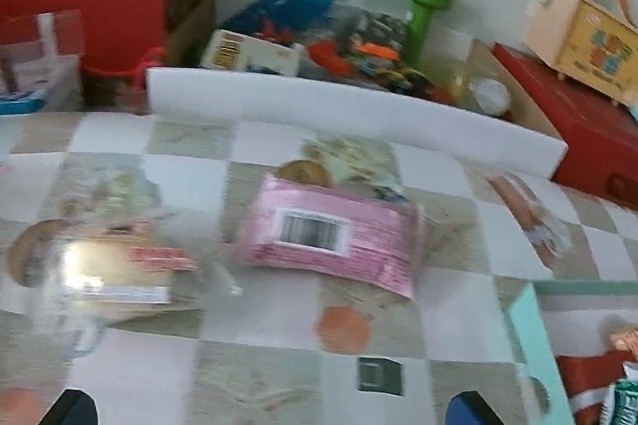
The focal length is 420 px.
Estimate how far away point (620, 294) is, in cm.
24.0
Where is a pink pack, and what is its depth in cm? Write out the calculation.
Position in the image: (295, 226)
Opposite edges: (247, 216), (417, 252)
Span in pixels = √((417 - 247)² + (252 - 216)²) = 174 px
Real span ≈ 9.9 cm
Depth = focal length × real span / span in pixels = 420 × 9.9 / 174 = 23.9 cm
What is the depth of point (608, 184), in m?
0.400
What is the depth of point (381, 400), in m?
0.200
